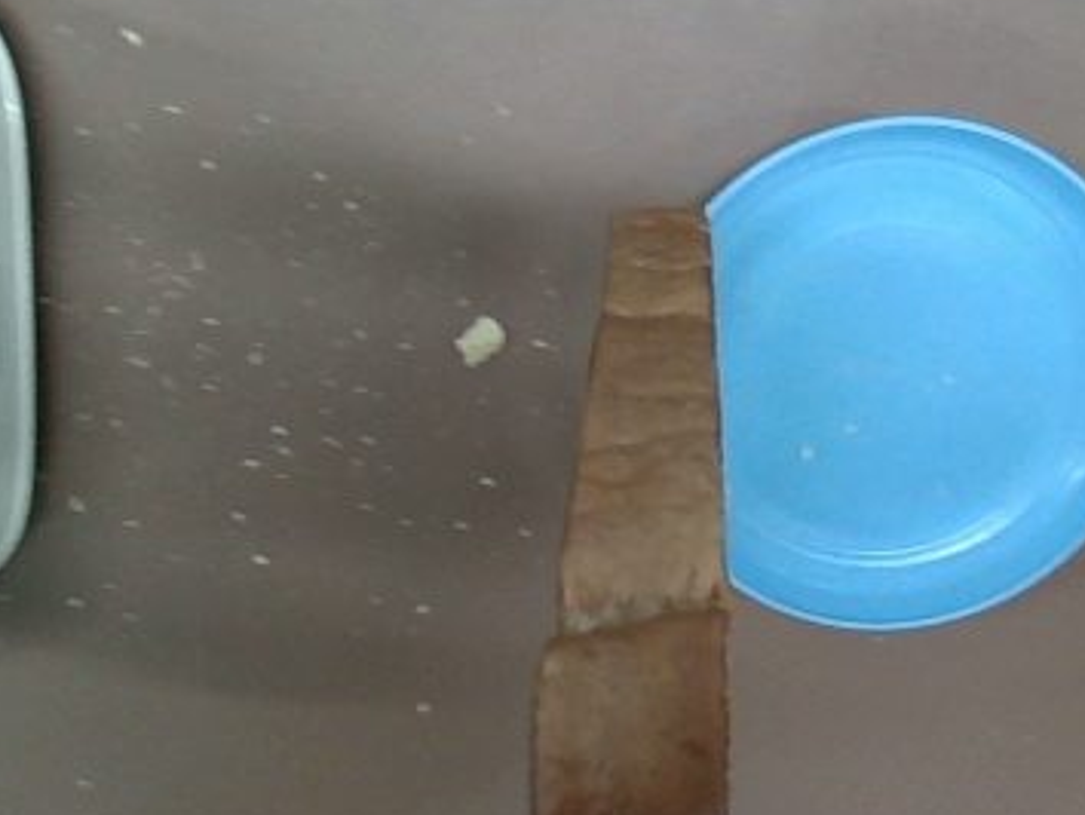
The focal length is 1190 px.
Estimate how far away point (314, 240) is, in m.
0.428
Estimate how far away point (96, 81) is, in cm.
40.7
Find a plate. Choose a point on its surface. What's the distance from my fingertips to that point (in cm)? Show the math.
Where the fingertips would meet: at (646, 805), depth ~ 16.4 cm
Plate: at (939, 326), depth ~ 45.2 cm
Ahead = object depth - fingertip depth = 45.2 - 16.4 = 28.8 cm
Right of the fingertips ~ 9.3 cm
Down from the fingertips ~ -7.4 cm
Total distance = sqrt(ahead**2 + right**2 + down**2) = sqrt(28.8**2 + 9.3**2 + (-7.4)**2) = 31.2 cm
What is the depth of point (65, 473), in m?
0.442
